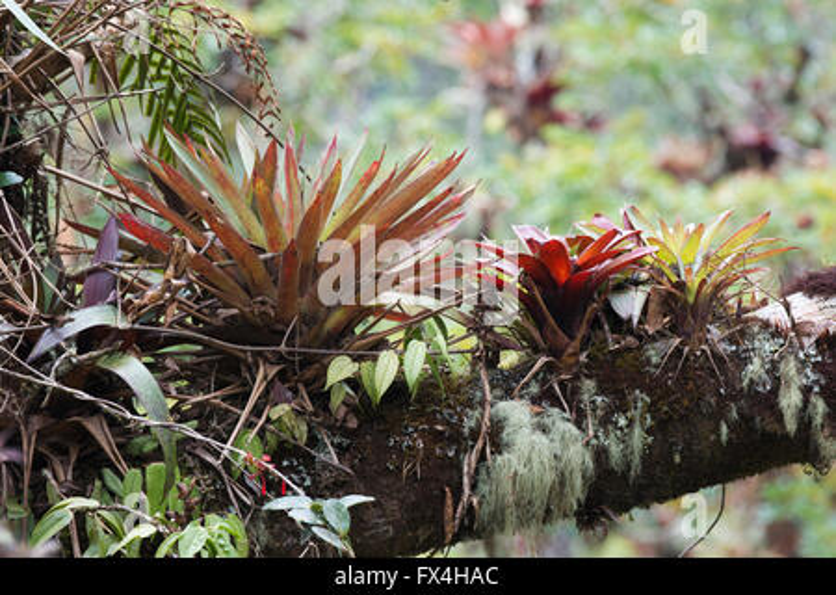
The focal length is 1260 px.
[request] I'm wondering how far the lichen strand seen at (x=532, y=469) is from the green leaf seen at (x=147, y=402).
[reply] 51 centimeters.
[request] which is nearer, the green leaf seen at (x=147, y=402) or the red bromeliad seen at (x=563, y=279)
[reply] The green leaf.
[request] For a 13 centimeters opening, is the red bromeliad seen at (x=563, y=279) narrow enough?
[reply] No.
